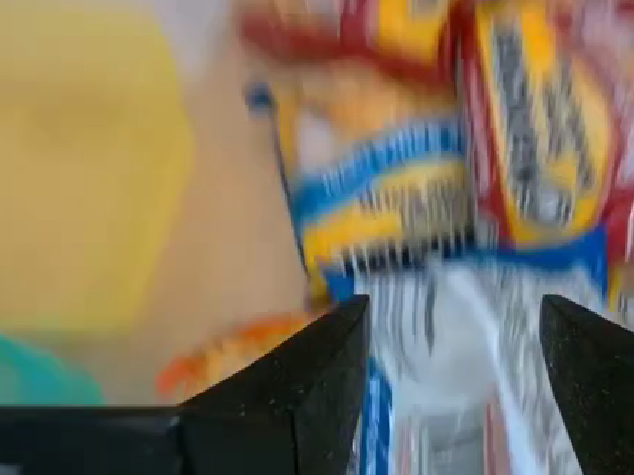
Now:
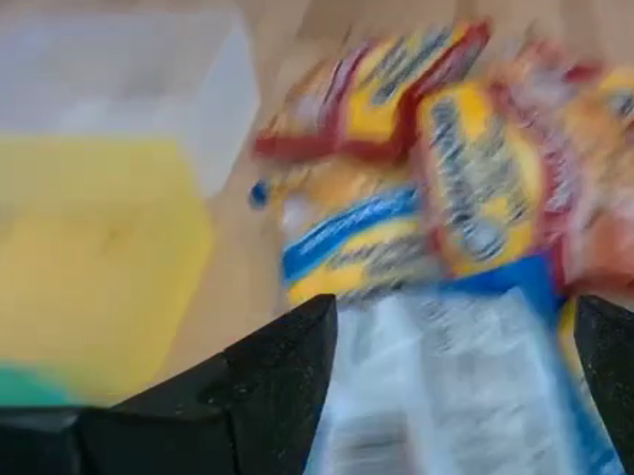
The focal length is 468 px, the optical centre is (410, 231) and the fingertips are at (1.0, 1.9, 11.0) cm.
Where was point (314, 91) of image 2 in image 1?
out of view
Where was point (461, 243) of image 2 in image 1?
[522, 207]
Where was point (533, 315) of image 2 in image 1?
[602, 299]
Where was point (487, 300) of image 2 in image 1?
[551, 276]
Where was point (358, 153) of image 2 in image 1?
[388, 65]
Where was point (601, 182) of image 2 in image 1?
out of view
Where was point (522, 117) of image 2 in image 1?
[589, 60]
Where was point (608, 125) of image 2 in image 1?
out of view
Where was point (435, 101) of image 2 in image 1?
[493, 21]
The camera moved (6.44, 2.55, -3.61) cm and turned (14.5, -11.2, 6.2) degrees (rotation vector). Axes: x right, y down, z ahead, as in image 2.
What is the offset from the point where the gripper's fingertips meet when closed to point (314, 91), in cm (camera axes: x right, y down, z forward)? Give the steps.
Match in image 1: out of view, so can't triangulate
Estimated depth: about 32.8 cm
Right of the camera = (x - centre x) * depth / focal length = (314 - 410) * 32.8 / 468 = -6.7 cm
Down from the camera = (y - centre y) * depth / focal length = (91 - 231) * 32.8 / 468 = -9.8 cm
Offset = (right, down, depth) - fingertips = (-6.7, -9.8, 32.8) - (1.0, 1.9, 11.0) = (-7.7, -11.7, 21.8) cm
If I closed now, would that point be between the fingertips? no
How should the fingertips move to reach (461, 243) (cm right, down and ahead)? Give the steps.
Match in image 1: (522, 207)
Lens distortion: small
Corrected for the turn = (522, 207) rotated by (-14.5, 11.2, -6.2) degrees = (631, 311)
Parallax in x = 631 - 461 = 170 px
Pixels from centre = 631 - 410 = 221 px
Depth = (focal length * move right - pixels from centre * move ahead) / parallax = (468 * 6.44 - 221 * (-3.61)) / 170 = (3013.92 - (-797.81)) / 170 = 3811.73 / 170 = 22.4 cm
Right of the camera = (x - centre x) * depth / focal length = (461 - 410) * 22.4 / 468 = 2.4 cm
Down from the camera = (y - centre y) * depth / focal length = (243 - 231) * 22.4 / 468 = 0.6 cm
Offset = (right, down, depth) - fingertips = (2.4, 0.6, 22.4) - (1.0, 1.9, 11.0) = (1.4, -1.3, 11.4) cm
If I closed now, would that point be between the fingertips? no
